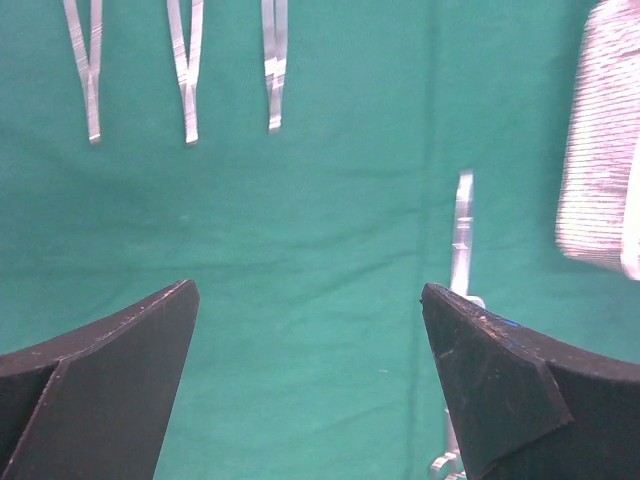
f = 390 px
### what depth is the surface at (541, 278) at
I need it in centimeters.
37.3 cm

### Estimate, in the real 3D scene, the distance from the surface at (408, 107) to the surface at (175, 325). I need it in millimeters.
241 mm

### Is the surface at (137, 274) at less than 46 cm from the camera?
yep

